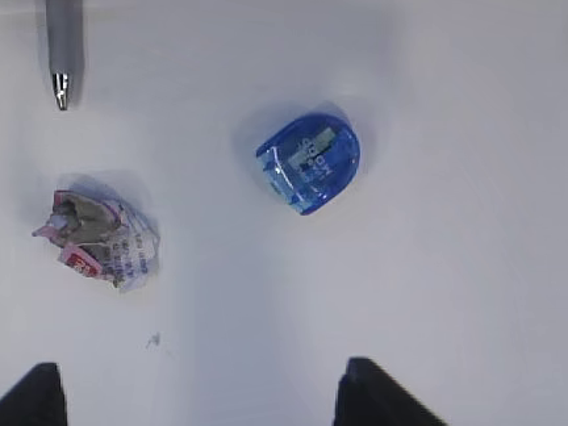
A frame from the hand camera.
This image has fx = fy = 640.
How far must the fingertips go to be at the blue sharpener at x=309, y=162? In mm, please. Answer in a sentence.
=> The distance from the fingertips to the blue sharpener at x=309, y=162 is 165 mm.
